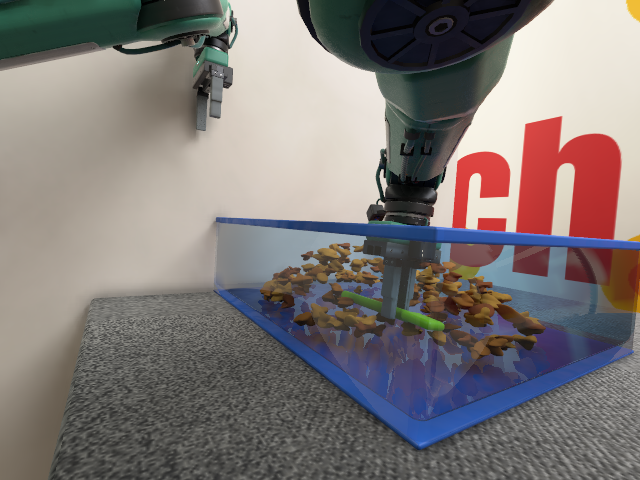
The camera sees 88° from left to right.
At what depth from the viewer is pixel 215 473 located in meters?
0.23

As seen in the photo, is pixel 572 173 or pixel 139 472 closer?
pixel 139 472

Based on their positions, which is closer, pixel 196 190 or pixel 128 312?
pixel 128 312

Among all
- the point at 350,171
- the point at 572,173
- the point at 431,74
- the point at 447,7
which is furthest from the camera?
the point at 572,173

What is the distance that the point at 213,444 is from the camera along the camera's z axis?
0.870 feet

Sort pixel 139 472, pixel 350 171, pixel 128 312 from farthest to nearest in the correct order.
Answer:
pixel 350 171 > pixel 128 312 > pixel 139 472

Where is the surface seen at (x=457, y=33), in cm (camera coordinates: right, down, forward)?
(5.1, -7.6, 12.2)

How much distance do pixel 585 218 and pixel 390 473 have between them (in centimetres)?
146.3

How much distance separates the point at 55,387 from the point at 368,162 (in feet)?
3.14

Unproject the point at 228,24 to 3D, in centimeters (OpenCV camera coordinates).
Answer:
(-17.3, -40.9, 62.7)

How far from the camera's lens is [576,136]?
4.354 ft

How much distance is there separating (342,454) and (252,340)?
0.27 meters

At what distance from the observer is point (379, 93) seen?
105.4cm

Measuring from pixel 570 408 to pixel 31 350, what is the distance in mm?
877

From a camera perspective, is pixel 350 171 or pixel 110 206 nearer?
pixel 110 206

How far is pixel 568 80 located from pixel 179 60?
4.888ft

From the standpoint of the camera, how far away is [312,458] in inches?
10.08

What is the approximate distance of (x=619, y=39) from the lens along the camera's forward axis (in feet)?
4.01

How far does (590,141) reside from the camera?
1.29m

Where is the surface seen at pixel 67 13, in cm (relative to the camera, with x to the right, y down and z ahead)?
(-24.5, -22.0, 32.1)

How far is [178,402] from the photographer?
32.2cm

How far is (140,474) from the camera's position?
9.05 inches

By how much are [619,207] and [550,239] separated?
120.3 centimetres
